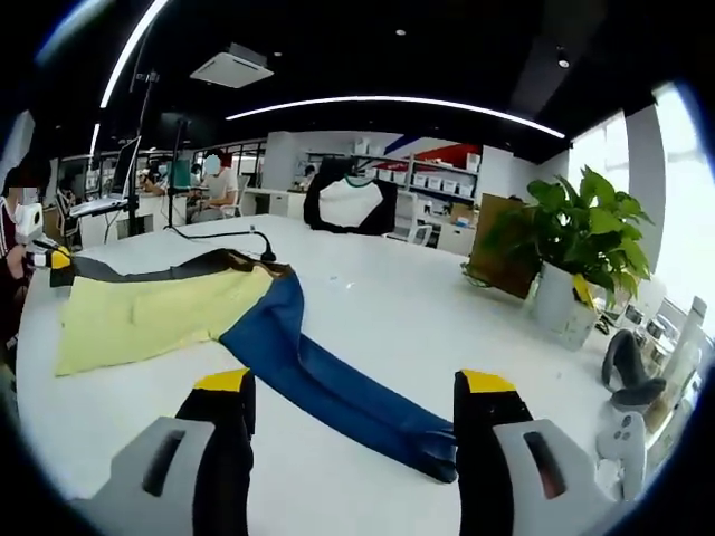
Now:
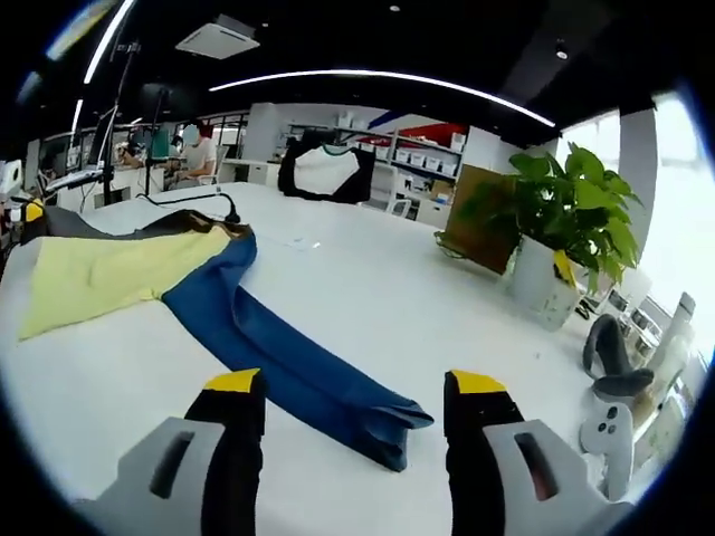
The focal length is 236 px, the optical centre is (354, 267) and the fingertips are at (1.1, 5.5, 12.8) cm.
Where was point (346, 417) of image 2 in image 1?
[406, 442]
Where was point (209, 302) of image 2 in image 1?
[267, 342]
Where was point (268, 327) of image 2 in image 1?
[328, 366]
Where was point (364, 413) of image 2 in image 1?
[421, 438]
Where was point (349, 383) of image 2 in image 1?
[405, 414]
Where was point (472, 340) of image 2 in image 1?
[501, 365]
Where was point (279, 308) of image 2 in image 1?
[332, 348]
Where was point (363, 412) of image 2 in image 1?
[420, 437]
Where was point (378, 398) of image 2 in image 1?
[431, 424]
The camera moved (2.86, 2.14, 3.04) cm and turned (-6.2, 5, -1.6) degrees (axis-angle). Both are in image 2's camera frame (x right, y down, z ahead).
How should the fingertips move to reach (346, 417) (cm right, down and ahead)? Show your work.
Same point in image 1: (406, 442)
Lens distortion: too large to triangulate
Estimated depth ≈ 13.9 cm
Right of the camera ≈ -0.6 cm
Down from the camera ≈ 10.3 cm
Offset = (right, down, depth) − fingertips = (-0.6, 10.3, 13.9) − (1.1, 5.5, 12.8) = (-1.7, 4.8, 1.1) cm
If I closed now, would that point be between the fingertips? no
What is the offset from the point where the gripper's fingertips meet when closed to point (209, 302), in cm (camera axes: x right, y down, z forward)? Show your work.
Same point in image 1: (267, 342)
Lens distortion: too large to triangulate
Estimated depth ≈ 21.0 cm
Right of the camera ≈ -15.1 cm
Down from the camera ≈ 3.6 cm
Offset = (right, down, depth) − fingertips = (-15.1, 3.6, 21.0) − (1.1, 5.5, 12.8) = (-16.2, -1.9, 8.2) cm
If I closed now, would that point be between the fingertips? no
